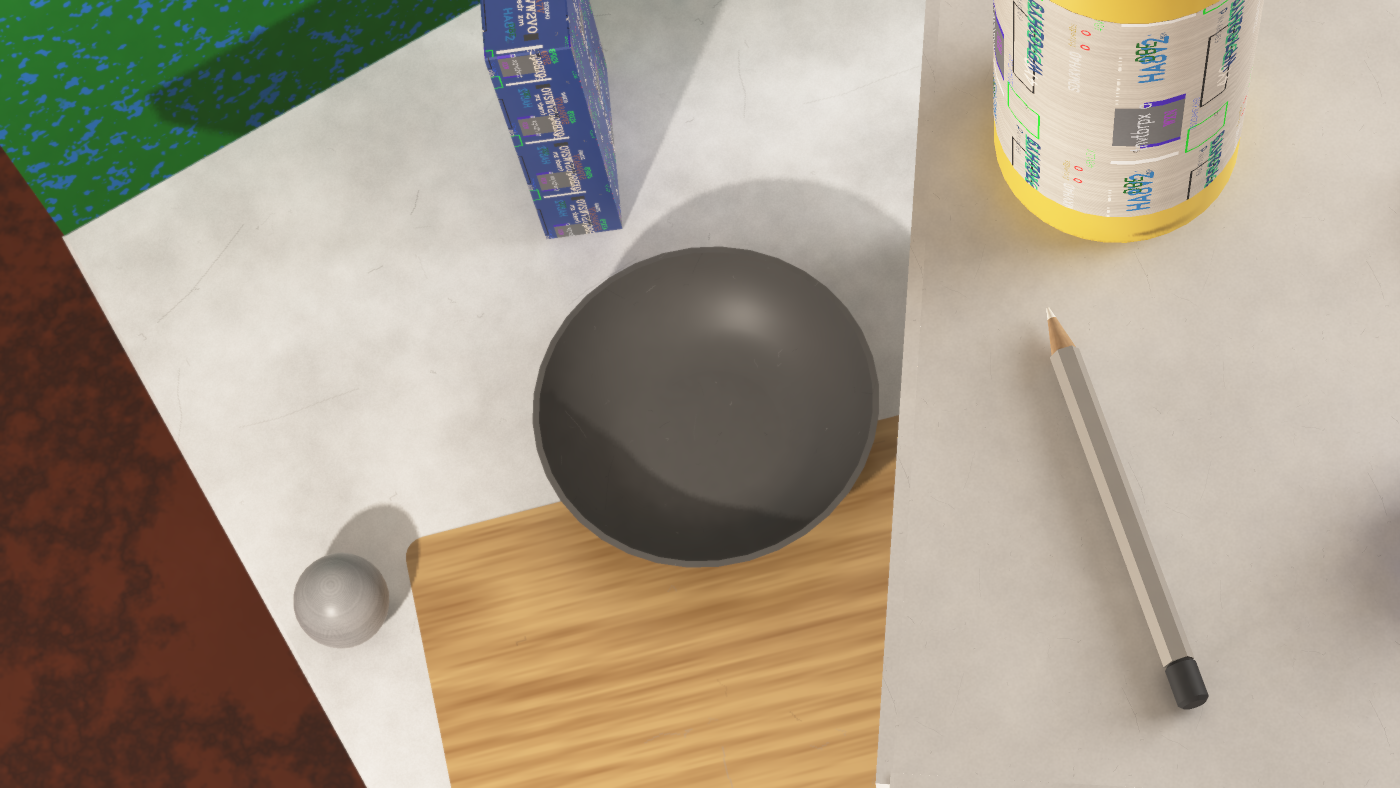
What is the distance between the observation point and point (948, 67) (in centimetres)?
73.4

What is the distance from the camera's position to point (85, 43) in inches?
56.50

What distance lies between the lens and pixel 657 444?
1.26 metres

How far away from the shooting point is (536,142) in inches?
48.37

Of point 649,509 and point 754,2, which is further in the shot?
point 754,2

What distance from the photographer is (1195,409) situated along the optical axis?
688mm

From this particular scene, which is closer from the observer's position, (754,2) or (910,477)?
(910,477)

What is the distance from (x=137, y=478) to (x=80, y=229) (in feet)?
2.35

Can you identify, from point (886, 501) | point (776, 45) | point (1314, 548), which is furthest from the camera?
point (776, 45)

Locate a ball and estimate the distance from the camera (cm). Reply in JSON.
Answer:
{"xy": [341, 600], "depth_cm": 120.9}

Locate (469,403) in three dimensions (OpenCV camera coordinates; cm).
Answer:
(-11.0, 0.5, 128.7)

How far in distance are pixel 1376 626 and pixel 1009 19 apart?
0.570 feet

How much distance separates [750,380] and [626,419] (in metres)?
0.06

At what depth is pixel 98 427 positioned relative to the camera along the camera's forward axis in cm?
206.0

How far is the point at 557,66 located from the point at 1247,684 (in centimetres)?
58.8

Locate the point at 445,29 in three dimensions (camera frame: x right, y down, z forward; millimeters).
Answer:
(-129, -185, 1371)

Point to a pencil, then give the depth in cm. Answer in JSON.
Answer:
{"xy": [1126, 520], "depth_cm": 67.0}

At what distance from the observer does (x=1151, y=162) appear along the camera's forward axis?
0.67 m

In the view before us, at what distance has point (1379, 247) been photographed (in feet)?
2.30
